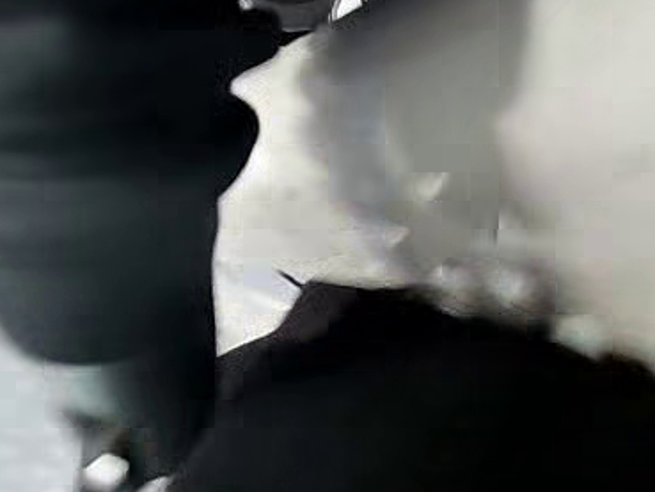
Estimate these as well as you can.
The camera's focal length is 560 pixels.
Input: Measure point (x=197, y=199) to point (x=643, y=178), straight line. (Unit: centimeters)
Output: Around 6.6 cm, point to point.
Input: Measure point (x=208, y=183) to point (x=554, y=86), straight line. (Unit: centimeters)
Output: Around 5.7 cm, point to point.
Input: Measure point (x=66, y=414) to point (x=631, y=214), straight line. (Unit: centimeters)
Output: Around 10.2 cm, point to point.
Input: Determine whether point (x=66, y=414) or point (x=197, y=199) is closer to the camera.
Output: Point (x=197, y=199), I think.
